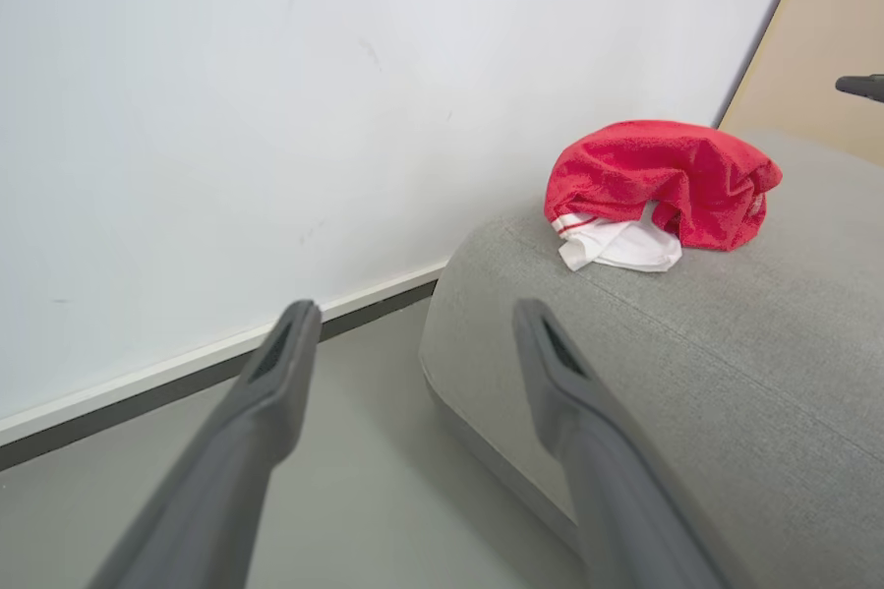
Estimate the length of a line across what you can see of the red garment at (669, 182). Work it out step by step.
Physical size ≈ 20.0 cm
Edge pixels: (553, 169), (763, 193)
Apparent size = √((763 − 553)² + (193 − 169)²) = 211 px
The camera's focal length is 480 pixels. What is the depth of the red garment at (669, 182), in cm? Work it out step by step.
Depth = focal length × physical size ÷ apparent size = 480 × 20.0 ÷ 211 = 45.5 cm
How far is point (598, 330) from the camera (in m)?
0.41
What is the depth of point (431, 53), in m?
0.61
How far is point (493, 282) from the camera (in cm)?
47.9
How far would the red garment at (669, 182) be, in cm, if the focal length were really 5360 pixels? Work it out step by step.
Depth = focal length × physical size ÷ apparent size = 5360 × 20.0 ÷ 211 = 508.1 cm
